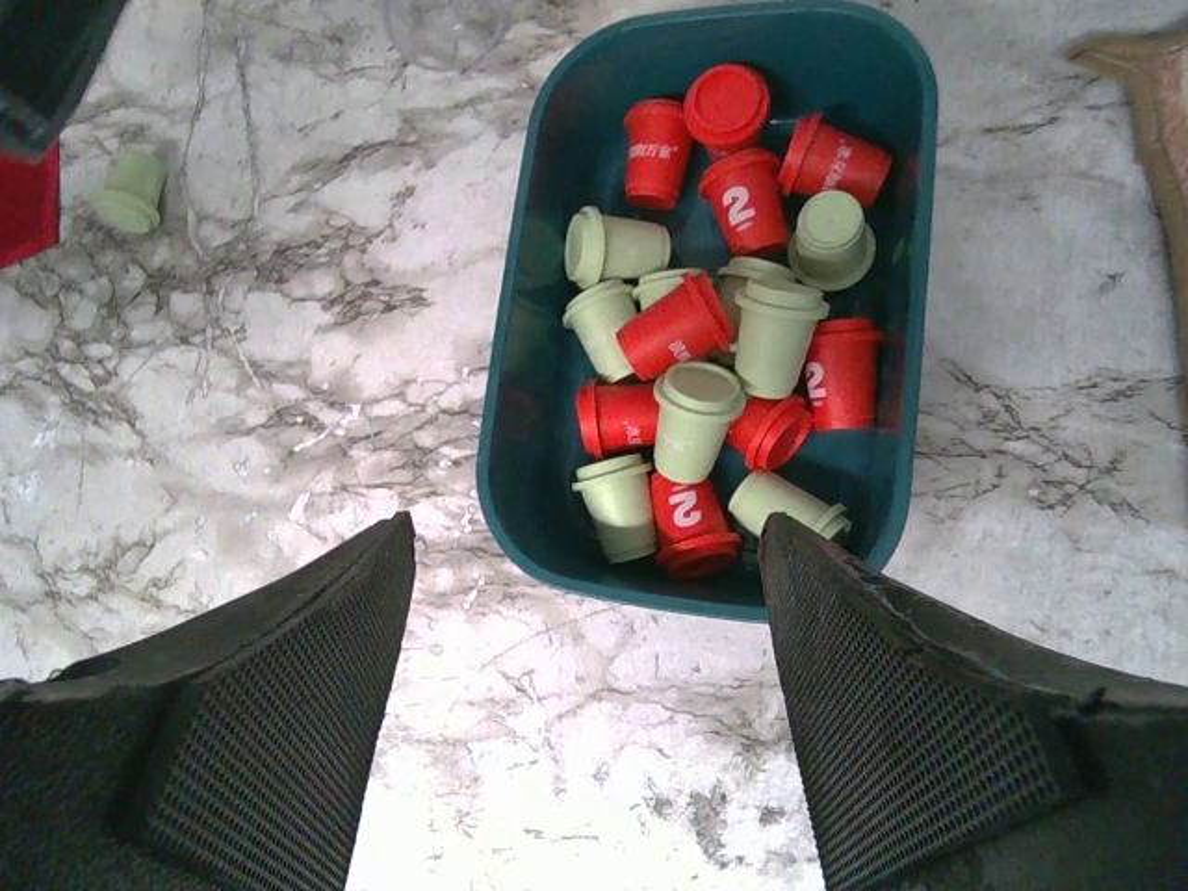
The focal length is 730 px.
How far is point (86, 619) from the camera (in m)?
0.427
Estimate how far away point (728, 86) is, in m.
0.312
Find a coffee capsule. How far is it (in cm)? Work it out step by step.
Pixel: (697, 418)
Edge pixels: (699, 362), (699, 481)
Size in the image = 481 - 362 = 119 px
Real size: about 4.8 cm
Depth = focal length * real size / size in the image = 730 * 4.8 / 119 = 29.4 cm
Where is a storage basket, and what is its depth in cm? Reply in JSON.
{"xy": [539, 464], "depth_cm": 33.4}
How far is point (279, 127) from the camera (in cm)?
44.4
